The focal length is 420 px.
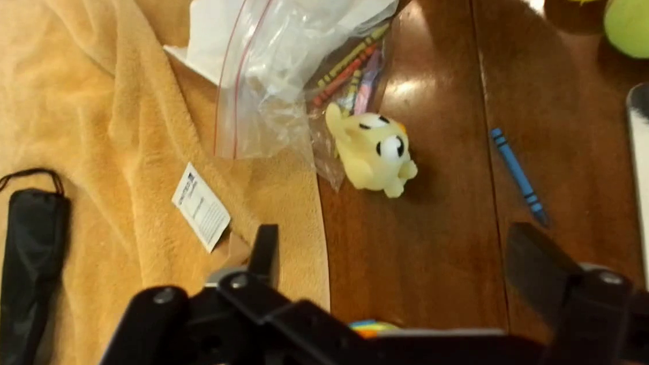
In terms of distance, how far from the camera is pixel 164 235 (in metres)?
0.454

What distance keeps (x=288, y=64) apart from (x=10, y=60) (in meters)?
0.469

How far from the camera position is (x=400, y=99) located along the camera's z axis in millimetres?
381

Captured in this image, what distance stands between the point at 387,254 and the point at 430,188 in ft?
0.223

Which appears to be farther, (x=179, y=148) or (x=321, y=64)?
(x=179, y=148)

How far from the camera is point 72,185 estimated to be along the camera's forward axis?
20.44 inches

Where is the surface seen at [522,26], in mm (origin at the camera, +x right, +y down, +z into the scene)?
(160, -126, 346)

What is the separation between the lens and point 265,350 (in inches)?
3.80

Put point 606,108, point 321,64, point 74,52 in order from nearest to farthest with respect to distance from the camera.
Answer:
1. point 606,108
2. point 321,64
3. point 74,52

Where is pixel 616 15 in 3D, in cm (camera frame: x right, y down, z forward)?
(19.3, -11.0, 28.5)

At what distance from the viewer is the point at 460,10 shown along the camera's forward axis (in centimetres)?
36.7

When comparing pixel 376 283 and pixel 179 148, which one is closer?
pixel 376 283

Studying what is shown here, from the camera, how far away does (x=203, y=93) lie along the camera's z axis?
45.6 cm

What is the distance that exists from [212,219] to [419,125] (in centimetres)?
22.2

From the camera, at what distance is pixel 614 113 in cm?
31.5

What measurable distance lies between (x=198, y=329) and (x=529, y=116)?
0.313 meters

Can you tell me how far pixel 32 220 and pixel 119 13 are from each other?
0.268 m

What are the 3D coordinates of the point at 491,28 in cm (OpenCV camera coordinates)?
(13.8, -12.8, 35.5)

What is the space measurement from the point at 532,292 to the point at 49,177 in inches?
22.67

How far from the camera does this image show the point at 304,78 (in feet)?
1.300

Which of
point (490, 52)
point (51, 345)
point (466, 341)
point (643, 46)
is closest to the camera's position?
point (466, 341)

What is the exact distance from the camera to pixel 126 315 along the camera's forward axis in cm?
10.0

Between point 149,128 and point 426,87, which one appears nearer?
point 426,87
